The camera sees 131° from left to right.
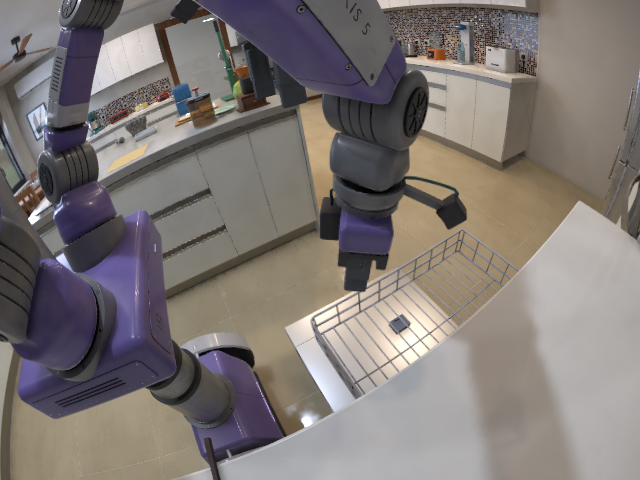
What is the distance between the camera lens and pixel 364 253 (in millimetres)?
262

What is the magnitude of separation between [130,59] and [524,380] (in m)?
4.742

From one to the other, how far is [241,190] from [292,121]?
0.444m

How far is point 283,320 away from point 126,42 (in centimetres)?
427.3

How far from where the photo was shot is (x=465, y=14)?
6.461 feet

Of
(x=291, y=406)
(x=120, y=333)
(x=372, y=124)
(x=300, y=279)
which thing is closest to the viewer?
(x=372, y=124)

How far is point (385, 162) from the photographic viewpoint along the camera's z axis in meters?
0.209

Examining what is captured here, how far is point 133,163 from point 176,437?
4.101ft

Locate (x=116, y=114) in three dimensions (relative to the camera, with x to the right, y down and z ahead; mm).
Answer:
(-2980, -1838, 3042)

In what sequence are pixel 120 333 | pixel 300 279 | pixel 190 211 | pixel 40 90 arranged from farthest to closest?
pixel 40 90 > pixel 300 279 > pixel 190 211 > pixel 120 333

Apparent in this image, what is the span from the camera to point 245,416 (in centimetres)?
69.5

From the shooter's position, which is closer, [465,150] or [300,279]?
[300,279]

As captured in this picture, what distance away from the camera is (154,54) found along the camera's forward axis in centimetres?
290.3

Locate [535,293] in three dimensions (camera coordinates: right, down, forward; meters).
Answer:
(0.292, 0.072, 0.295)

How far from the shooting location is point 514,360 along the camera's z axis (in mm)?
240

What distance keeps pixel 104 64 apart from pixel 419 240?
4.546 metres

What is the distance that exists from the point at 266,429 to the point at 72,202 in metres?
0.801

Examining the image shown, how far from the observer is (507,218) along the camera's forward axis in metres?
1.655

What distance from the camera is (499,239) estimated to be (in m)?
1.526

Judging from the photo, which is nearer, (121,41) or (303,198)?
(303,198)

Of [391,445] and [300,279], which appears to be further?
[300,279]

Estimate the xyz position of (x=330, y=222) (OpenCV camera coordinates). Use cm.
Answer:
(1.1, -1.8, 28.0)

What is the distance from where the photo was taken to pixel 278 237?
1.750m
